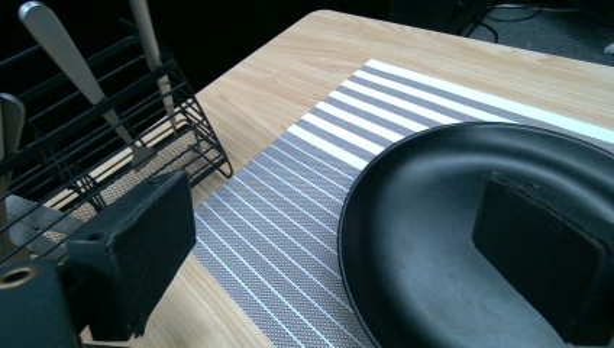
1. quick q: the spot at pixel 270,119 under 20 centimetres from the cam?
No.
2. How much distance separates the camera from the dish at 464,239? Round it. Say it as you would aloud.
Twenty-two centimetres.
3. What is the depth value of the spot at pixel 244,263? Round it. Say it as you would aloud.
Twenty-five centimetres.
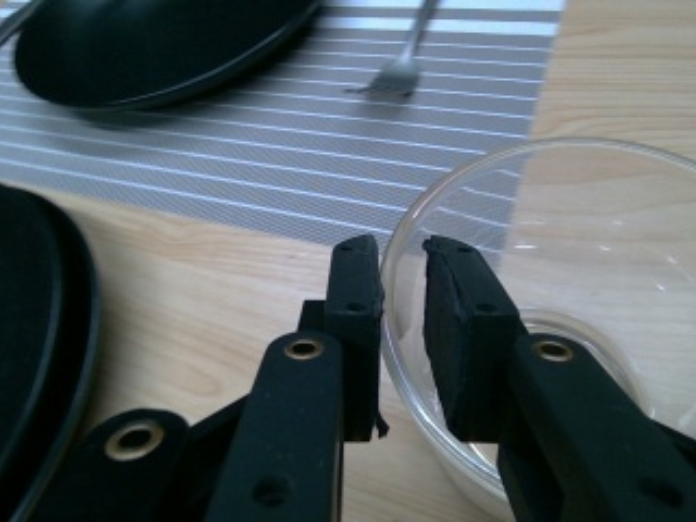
4. quick q: the spot at pixel 272,216 under 40 centimetres from the cam?
Yes.
5. How much distance separates the camera from the spot at pixel 246,114? Round it. Say it as you would aloud.
Twenty-six centimetres.
6. What is the depth value of the spot at pixel 433,96? Round it. Say it as you would aloud.
Twenty-four centimetres.
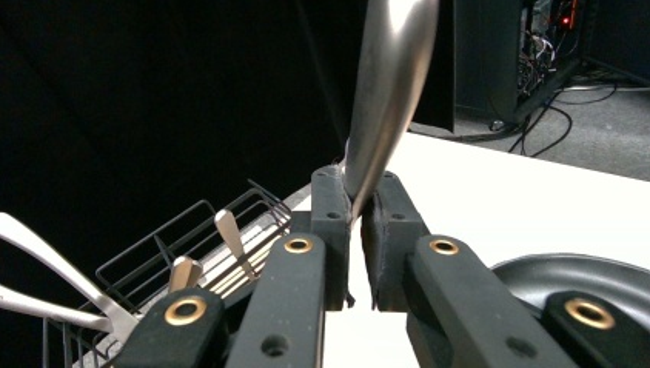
7. quick q: the spot at pixel 493,33 under 300 centimetres from the cam?
Yes.
8. How much distance separates the camera from the spot at pixel 245,170? Round it. Say it as you would aloud.
One hundred twenty-one centimetres.
9. What is the depth value of the spot at pixel 120,171? Round it. Say it as you would aloud.
Ninety-four centimetres.
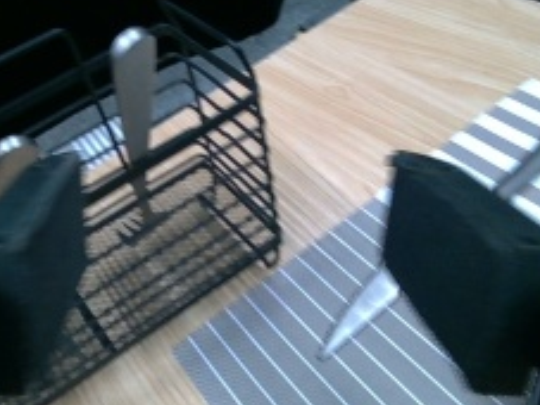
10. quick q: the spot at pixel 427,122 under 56 centimetres from the cam?
Yes.
11. How much distance separates the camera from the spot at pixel 305,65? Round it. Say it as you would aloud.
Forty-two centimetres.
12. What is the depth value of the spot at pixel 358,41? Round it. Say it as you would aloud.
Forty-three centimetres.
